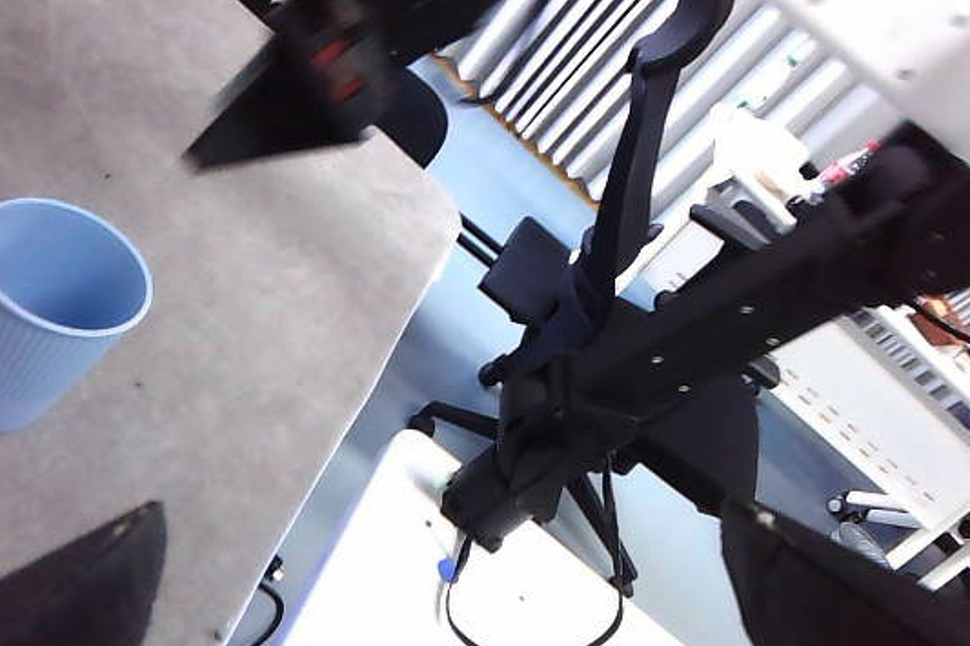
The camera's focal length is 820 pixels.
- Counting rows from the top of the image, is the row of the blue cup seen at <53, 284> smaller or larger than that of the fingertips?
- Smaller
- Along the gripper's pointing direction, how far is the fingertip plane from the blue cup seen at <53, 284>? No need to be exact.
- 0.31 m
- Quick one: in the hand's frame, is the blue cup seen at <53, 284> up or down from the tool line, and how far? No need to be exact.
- Down 0.05 m
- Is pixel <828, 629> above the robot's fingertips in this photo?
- No
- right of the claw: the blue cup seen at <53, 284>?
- No
